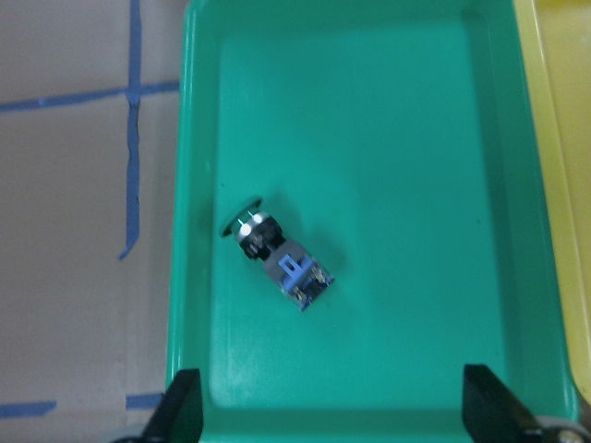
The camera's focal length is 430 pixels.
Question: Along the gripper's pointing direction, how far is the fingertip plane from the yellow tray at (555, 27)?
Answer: Approximately 18.5 cm

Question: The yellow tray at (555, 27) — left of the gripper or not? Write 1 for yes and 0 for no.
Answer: 0

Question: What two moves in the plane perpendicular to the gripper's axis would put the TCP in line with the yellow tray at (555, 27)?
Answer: 18.3 cm to the right and 18.6 cm up

